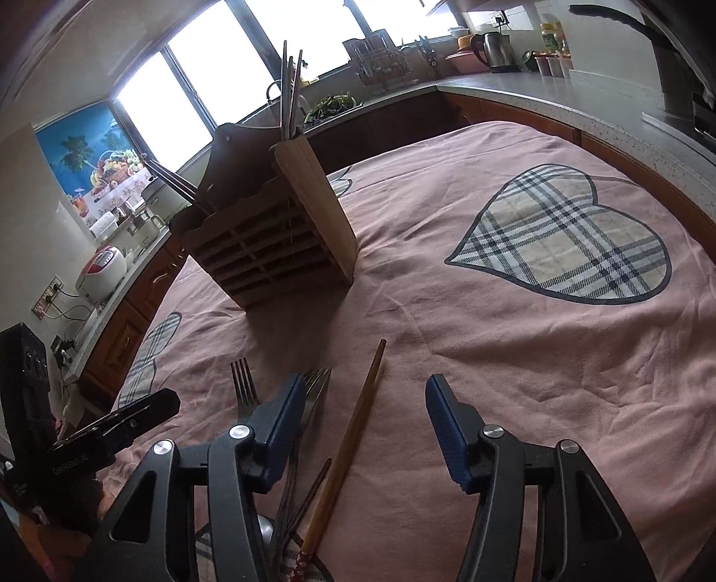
How far from the camera would you say the spot at column 283, row 266 is (m)? Roughly is fine. Format: JSON
=> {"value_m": 0.24}
Seen from the camera, which is farther off, the spot at column 161, row 315 or the spot at column 527, row 383? Format: JSON
=> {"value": "spot at column 161, row 315"}
What's the as-the-crow-flies distance from the spot at column 283, row 266 to the spot at column 286, row 207 (m)? Roughly is fine. Format: JSON
=> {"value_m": 0.06}
Please tell me the depth of the spot at column 296, row 497 as seen from the camera. [m] Roughly is fine. Format: JSON
=> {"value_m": 0.13}
Depth of the spot at column 286, row 207 from the viewer (m)? Roughly is fine. Format: JSON
=> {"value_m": 0.19}
Figure out whether the spot at column 407, row 495 or the spot at column 379, row 311 is nearer the camera. Format: JSON
=> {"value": "spot at column 407, row 495"}
How far is the spot at column 379, row 311 from the spot at column 407, row 495 (m)? Roughly is fine. Format: JSON
=> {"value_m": 0.13}
How far is it from the spot at column 296, row 497 over to the spot at column 161, row 315 (m)? Roughly is fine. Format: JSON
=> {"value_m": 0.46}
